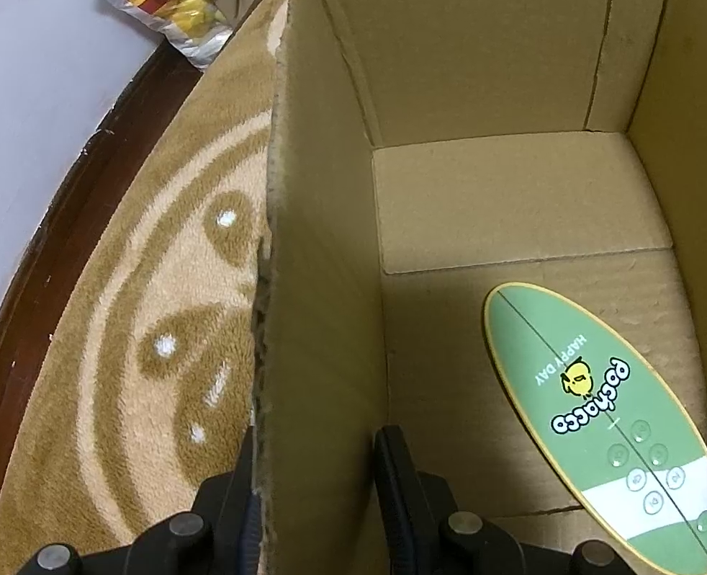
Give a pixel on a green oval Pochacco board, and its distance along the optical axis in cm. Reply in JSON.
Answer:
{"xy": [602, 425], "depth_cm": 13.6}

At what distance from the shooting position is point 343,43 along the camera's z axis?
149 mm

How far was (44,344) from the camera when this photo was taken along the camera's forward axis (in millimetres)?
842

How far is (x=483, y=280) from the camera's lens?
17.0 cm

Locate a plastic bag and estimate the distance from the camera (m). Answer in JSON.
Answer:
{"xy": [170, 14], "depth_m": 0.814}

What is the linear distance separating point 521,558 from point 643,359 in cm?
11.6

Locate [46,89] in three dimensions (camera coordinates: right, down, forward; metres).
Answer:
(-0.660, -0.457, 0.737)

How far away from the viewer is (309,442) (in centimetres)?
7.8

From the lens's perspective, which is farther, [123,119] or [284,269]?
[123,119]

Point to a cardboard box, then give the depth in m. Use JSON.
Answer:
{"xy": [321, 360], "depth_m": 0.090}

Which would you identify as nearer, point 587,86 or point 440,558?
point 440,558

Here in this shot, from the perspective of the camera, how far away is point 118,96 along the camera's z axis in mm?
941

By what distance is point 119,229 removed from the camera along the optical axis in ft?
0.85

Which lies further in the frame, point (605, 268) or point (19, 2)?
point (19, 2)

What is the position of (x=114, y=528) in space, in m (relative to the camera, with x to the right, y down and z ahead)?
(-0.119, 0.119, 0.174)

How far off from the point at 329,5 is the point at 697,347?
0.19m

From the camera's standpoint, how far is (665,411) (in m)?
0.13

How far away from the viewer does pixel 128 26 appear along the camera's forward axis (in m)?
0.88

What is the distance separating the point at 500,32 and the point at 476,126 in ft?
0.17

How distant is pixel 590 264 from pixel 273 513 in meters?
0.15
